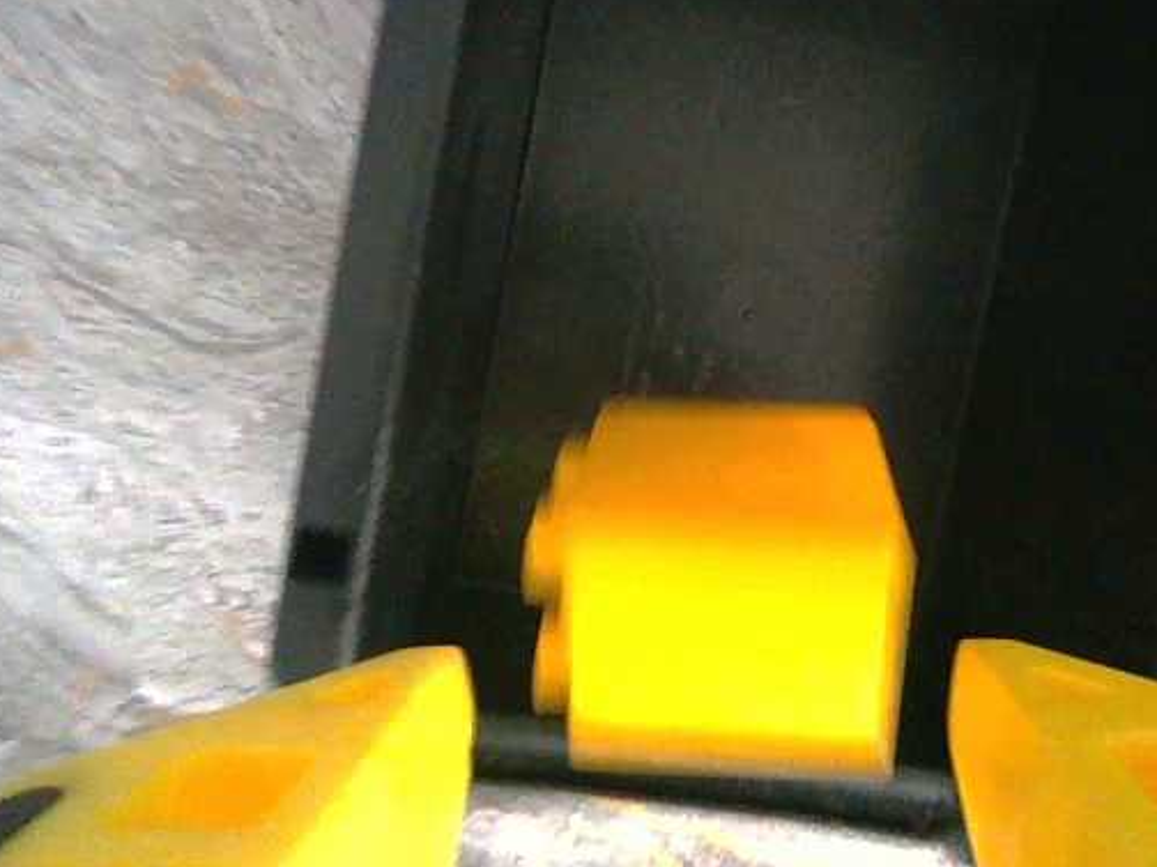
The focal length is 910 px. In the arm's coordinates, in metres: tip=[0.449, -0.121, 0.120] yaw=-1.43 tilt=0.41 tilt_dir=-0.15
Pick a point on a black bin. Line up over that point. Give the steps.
Black bin: pixel (776, 194)
Spot straight below the gripper: (688, 631)
Error right in the image: about 0.025 m
Error up in the image: about 0.062 m
Image right, in the arm's axes = (cos(yaw), sin(yaw)) = (cos(-1.43), sin(-1.43)) = (0.140, -0.990)
Image up, in the arm's axes = (-sin(yaw), cos(yaw)) = (0.990, 0.140)
Move = error right * image right + error up * image up = 0.025 * (0.140, -0.990) + 0.062 * (0.990, 0.140) = (0.065, -0.016) m
Goal = tip + move = (0.449, -0.121) + (0.065, -0.016) = (0.514, -0.137) m
Length of the move = sqrt(0.065^2 + (-0.016)^2) = 0.067 m
Lined up to begin with (within 0.02 m)? 0.067 >= 0.02, so no
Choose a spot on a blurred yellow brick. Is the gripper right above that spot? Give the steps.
Blurred yellow brick: pixel (730, 585)
Spot straight below the gripper: (688, 631)
Error right in the image: about 0.005 m
Error up in the image: about 0.005 m
Image right, in the arm's axes = (cos(yaw), sin(yaw)) = (cos(-1.43), sin(-1.43)) = (0.140, -0.990)
Image up, in the arm's axes = (-sin(yaw), cos(yaw)) = (0.990, 0.140)
Move = error right * image right + error up * image up = 0.005 * (0.140, -0.990) + 0.005 * (0.990, 0.140) = (0.006, -0.004) m
Goal = tip + move = (0.449, -0.121) + (0.006, -0.004) = (0.455, -0.125) m
Length of the move = sqrt(0.006^2 + (-0.004)^2) = 0.007 m
Lined up (within 0.02 m)? 0.007 < 0.02, so yes
